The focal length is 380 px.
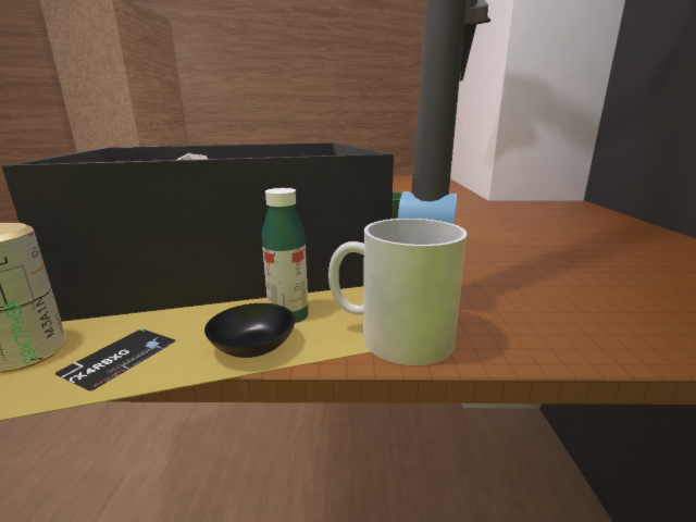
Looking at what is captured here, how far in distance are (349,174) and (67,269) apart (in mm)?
326

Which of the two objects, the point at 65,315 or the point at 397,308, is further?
the point at 65,315

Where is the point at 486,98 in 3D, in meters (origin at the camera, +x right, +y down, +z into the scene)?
(0.391, -0.459, 1.068)

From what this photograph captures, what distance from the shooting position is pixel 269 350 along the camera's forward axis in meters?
0.343

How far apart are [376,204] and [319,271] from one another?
11.1 cm

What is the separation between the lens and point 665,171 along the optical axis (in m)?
0.773

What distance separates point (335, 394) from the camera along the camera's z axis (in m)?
0.335

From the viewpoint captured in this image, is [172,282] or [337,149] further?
[337,149]

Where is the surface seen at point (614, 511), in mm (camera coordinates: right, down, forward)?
(650, 611, 923)

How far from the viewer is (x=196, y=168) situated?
16.00 inches

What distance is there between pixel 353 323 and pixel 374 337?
64 mm

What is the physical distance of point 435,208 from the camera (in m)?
0.394

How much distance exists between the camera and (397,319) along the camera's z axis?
330 mm

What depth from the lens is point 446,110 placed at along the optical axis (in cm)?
38.3

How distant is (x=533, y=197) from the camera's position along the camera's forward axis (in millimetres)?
1047

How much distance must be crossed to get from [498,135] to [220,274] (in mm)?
843

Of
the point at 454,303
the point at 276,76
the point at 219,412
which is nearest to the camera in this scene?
the point at 454,303
